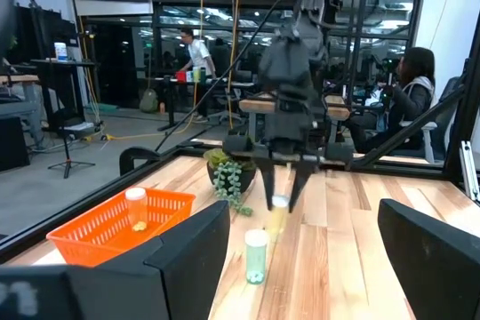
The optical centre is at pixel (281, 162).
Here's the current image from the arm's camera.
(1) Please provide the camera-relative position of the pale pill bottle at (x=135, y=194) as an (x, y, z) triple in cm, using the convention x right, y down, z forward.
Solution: (-21.4, 4.6, 42.2)
